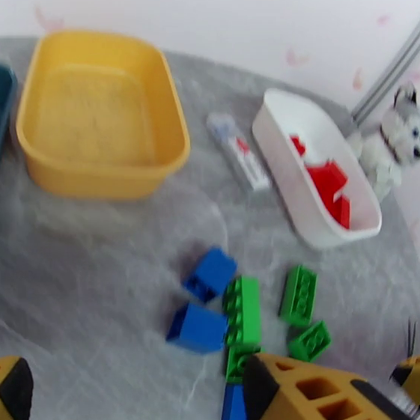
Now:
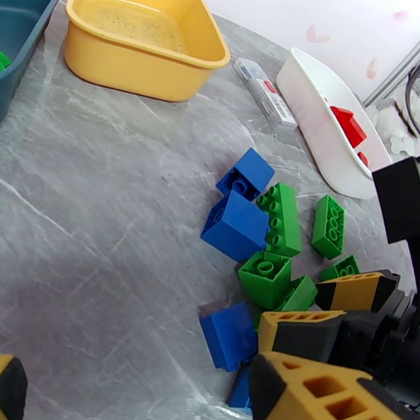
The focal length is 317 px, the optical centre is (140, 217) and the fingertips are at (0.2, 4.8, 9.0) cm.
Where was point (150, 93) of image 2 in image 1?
[114, 197]
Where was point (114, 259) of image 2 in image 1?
[91, 371]
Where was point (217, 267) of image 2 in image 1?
[181, 363]
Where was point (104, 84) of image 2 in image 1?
[69, 194]
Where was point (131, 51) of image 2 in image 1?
[86, 175]
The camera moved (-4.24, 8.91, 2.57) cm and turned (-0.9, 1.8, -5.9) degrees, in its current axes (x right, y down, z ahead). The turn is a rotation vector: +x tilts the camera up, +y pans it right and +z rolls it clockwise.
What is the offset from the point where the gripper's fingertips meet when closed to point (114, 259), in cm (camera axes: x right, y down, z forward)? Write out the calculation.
Same point in image 1: (91, 371)
Lens distortion: too large to triangulate
Depth: about 20.6 cm
Right of the camera = (x - centre x) * depth / focal length = (114 - 140) * 20.6 / 317 = -1.7 cm
Down from the camera = (y - centre y) * depth / focal length = (259 - 217) * 20.6 / 317 = 2.7 cm
From the fingertips = (right, down, depth) - fingertips = (-1.7, 2.7, 20.6) - (0.2, 4.8, 9.0) = (-1.9, -2.1, 11.6) cm
Is that point where the fingertips would close? no
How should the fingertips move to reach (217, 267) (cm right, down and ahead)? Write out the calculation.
Same point in image 1: (181, 363)
Lens distortion: too large to triangulate
Depth: about 23.0 cm
Right of the camera: about 5.8 cm
Down from the camera: about 3.8 cm
From the fingertips = (right, down, depth) - fingertips = (5.8, 3.8, 23.0) - (0.2, 4.8, 9.0) = (5.6, -1.0, 14.0) cm
Is that point where the fingertips would close? no
